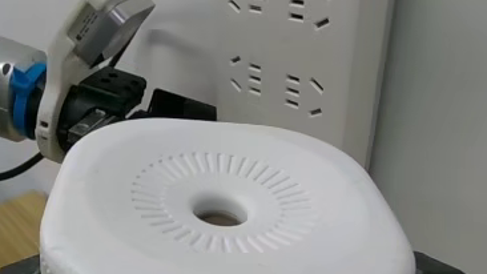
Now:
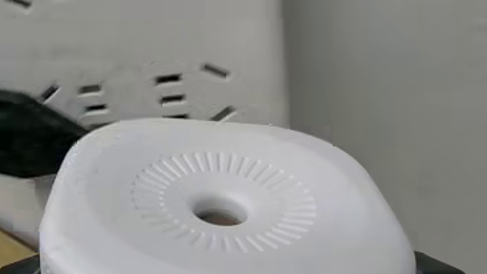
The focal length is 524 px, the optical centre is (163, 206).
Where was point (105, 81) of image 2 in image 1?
hidden
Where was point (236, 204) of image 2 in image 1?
moved
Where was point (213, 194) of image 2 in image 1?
moved
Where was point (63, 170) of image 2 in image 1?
on the gripper
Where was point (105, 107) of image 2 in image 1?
hidden
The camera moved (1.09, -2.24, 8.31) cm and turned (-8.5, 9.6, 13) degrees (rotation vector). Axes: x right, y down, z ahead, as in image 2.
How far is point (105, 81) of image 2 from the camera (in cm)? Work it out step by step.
Match in image 1: hidden, so can't triangulate
Depth by eye: about 15.8 cm
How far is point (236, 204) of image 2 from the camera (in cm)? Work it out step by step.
Match in image 1: it moved, so can't triangulate
Depth by eye: about 9.0 cm
